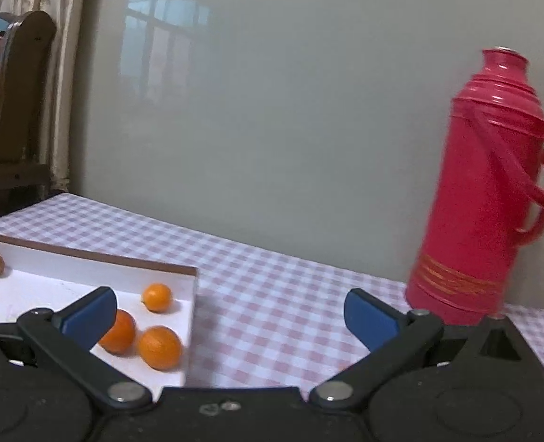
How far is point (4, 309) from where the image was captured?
28.6cm

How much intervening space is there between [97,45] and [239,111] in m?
0.371

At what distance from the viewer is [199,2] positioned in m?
0.548

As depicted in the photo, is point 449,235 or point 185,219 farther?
point 185,219

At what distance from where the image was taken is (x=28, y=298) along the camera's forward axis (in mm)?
319

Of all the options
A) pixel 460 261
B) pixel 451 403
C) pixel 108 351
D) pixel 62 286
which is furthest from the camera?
pixel 460 261

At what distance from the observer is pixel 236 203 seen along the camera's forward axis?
62.7 centimetres

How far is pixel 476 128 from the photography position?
36.2 cm

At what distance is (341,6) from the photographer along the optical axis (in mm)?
490

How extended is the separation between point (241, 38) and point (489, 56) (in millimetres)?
401

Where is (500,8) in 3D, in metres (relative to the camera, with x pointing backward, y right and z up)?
(-0.413, 0.393, 0.339)

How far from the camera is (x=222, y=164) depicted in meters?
0.615

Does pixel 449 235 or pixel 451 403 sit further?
pixel 449 235

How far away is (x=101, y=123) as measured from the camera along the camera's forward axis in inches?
26.24

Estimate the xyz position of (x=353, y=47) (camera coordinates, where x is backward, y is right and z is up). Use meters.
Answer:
(-0.504, 0.136, 0.273)

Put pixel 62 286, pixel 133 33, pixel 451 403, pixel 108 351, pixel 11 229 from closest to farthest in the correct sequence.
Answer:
1. pixel 451 403
2. pixel 108 351
3. pixel 62 286
4. pixel 11 229
5. pixel 133 33

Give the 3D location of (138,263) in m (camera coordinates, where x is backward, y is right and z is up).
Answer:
(-0.377, -0.150, -0.048)

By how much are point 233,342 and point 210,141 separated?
38.1 cm

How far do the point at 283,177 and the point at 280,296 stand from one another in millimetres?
222

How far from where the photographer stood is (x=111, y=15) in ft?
1.963

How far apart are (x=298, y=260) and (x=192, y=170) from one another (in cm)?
25.5

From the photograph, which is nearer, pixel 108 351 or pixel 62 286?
pixel 108 351

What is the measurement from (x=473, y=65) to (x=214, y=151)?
47.3 centimetres
